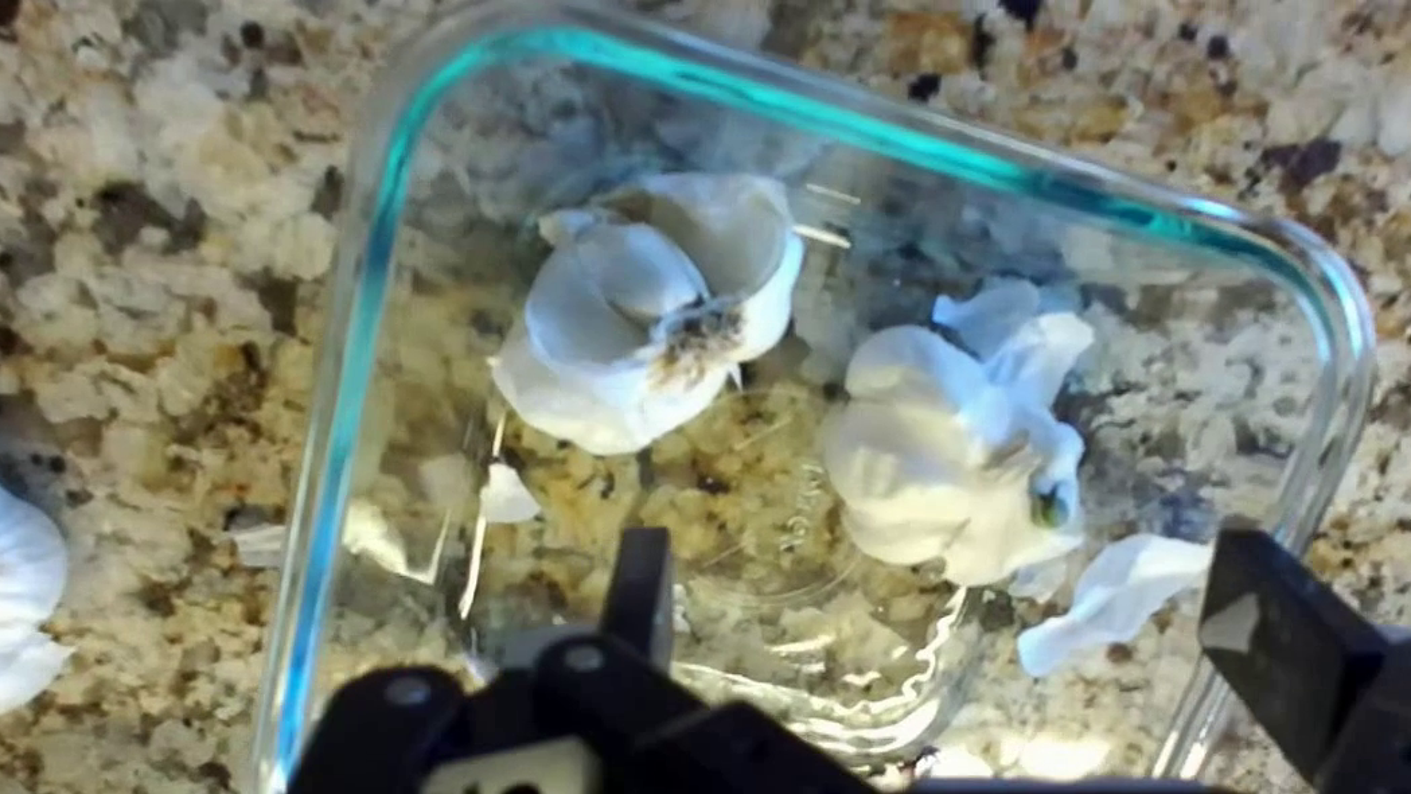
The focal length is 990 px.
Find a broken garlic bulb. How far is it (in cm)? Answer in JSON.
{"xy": [952, 455], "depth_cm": 17.8}
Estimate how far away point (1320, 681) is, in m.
0.129
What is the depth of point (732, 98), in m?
0.159
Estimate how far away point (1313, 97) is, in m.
0.206
